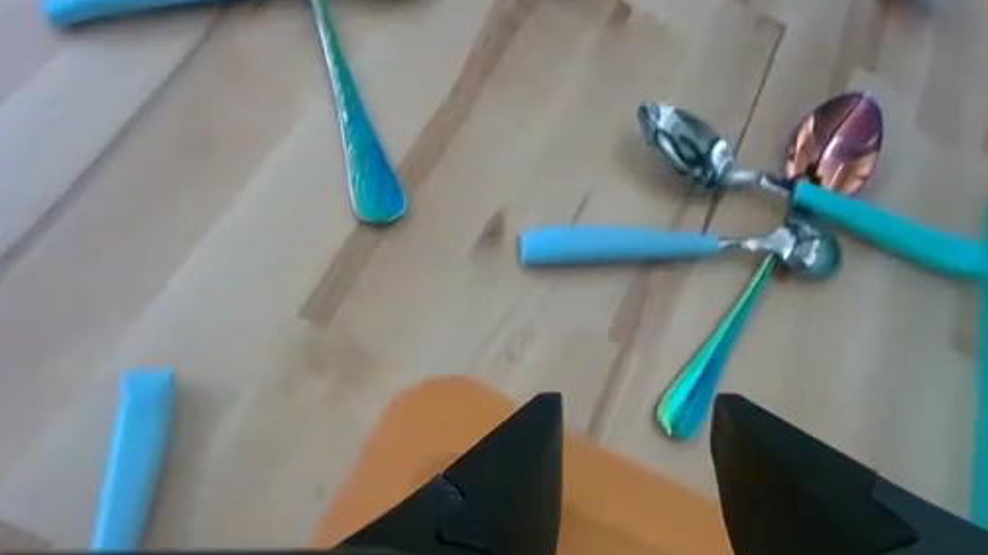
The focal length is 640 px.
What distance is the teal-blue handle at [937, 250] from the camera at? Measure in centimetres. Digits only. 30.8
Would you need to slide right to line up with the blue handle at [552, 245]? Answer yes or no. no
How far sideways must you move the gripper to be aligned with the teal-blue handle at [937, 250]? Measure in centimetres. Digits only. Use signs: + is right. 16.2
